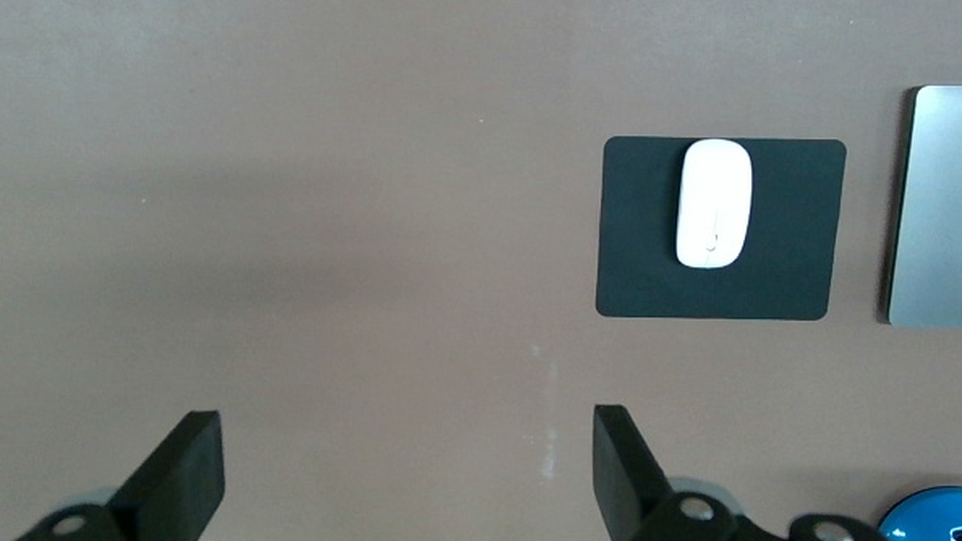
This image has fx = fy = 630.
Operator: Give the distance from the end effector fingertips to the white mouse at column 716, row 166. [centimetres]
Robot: About 44 centimetres
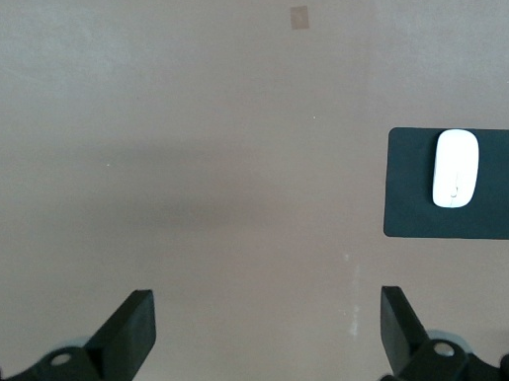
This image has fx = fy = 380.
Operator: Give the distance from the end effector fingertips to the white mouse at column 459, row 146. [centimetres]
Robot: About 44 centimetres
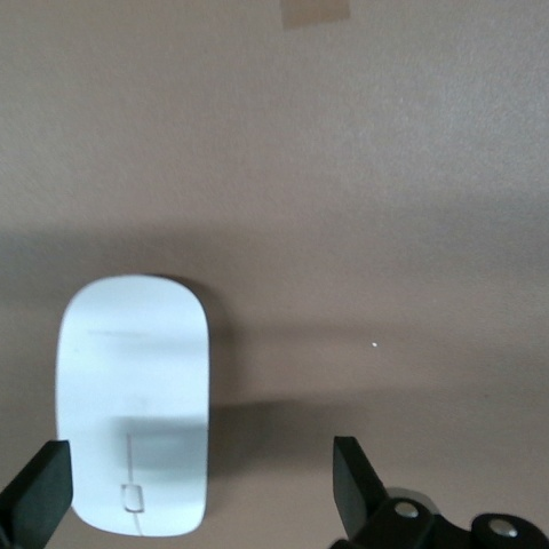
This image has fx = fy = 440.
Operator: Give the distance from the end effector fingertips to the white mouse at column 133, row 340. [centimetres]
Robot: About 5 centimetres
